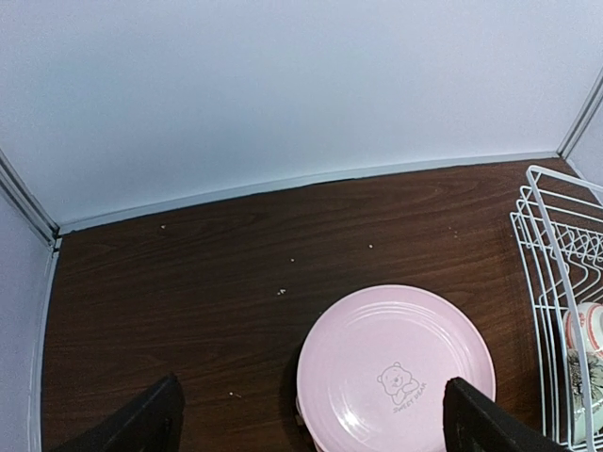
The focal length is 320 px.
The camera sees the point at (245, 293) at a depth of 39.1 cm.
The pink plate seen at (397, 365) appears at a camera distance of 28.8 cm.
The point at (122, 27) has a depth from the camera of 26.9 cm.
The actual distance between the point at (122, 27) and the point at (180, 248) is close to 30.6 cm.
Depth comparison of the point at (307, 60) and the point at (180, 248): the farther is the point at (180, 248).
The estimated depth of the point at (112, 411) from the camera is 28.7 cm.
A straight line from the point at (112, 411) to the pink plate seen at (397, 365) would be 33.1 cm long.
